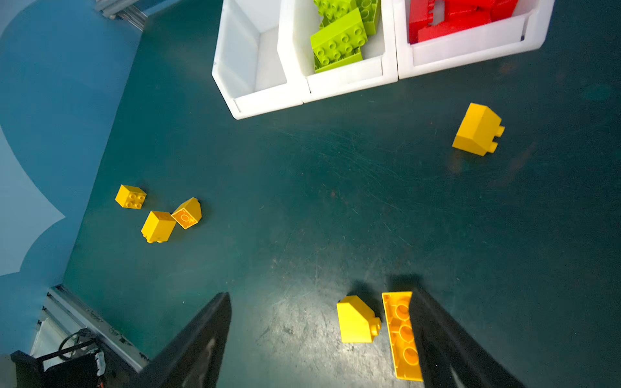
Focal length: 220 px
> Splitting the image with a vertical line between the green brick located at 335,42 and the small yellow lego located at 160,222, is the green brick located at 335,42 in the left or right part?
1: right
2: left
1
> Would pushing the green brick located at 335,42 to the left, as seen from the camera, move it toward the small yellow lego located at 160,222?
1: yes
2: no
1
